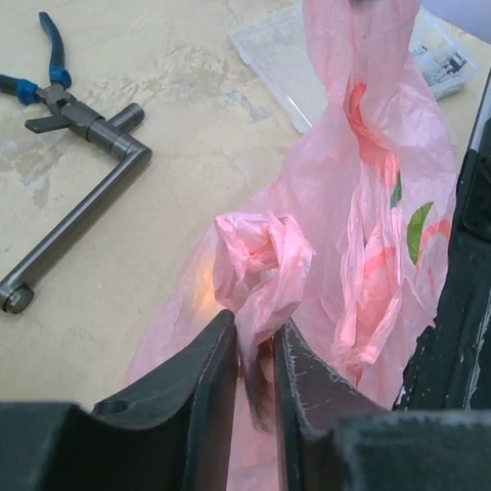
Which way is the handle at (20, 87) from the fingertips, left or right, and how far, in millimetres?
245 millimetres left
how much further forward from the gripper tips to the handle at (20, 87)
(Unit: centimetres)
approximately 32.5 centimetres
